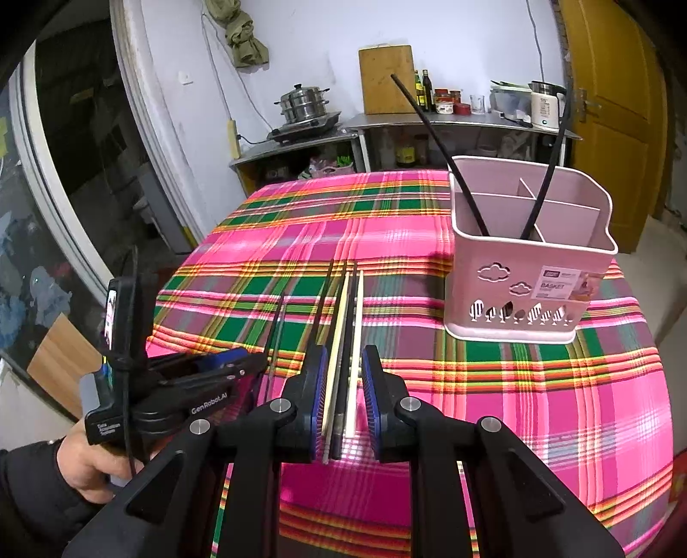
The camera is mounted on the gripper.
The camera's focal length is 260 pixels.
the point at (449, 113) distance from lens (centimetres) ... 111
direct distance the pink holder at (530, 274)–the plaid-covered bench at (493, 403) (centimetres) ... 11
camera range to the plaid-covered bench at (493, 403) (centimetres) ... 18
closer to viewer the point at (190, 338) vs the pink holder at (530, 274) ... pink holder at (530, 274)
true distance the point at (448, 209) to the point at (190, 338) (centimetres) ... 43
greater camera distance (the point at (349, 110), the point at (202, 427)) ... point at (349, 110)
